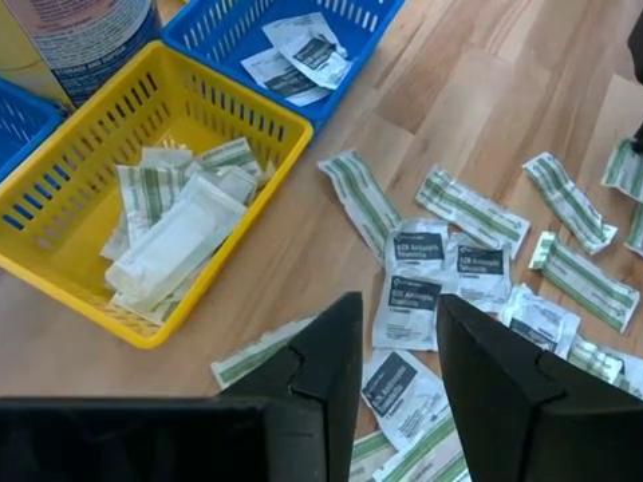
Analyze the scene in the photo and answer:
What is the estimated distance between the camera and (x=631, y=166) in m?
0.34

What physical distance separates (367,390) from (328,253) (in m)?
0.09

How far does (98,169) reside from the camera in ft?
0.90

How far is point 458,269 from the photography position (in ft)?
0.96

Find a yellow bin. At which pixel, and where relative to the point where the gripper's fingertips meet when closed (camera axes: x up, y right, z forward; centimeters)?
(68, 181), offset (5.4, -16.4, 15.4)

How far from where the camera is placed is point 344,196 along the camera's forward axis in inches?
11.95

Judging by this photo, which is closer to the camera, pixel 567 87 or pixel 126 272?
pixel 126 272

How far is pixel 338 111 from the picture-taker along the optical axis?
33.5 cm

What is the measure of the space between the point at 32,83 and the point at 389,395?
26.7 cm

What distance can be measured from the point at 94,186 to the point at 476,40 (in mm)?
327

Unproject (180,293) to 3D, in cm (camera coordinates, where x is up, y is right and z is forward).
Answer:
(-3.0, -7.9, 25.5)

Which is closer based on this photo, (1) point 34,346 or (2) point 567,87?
(1) point 34,346

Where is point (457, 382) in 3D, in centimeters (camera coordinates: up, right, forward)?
(-2.9, 2.8, 8.8)

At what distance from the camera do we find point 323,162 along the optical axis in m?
0.31

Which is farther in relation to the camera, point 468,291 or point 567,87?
point 567,87

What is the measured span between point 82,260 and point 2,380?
0.246 feet

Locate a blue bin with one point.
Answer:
(350, 28)

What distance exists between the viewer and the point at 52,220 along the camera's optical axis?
0.26 metres

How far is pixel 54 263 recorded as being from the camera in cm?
27.2
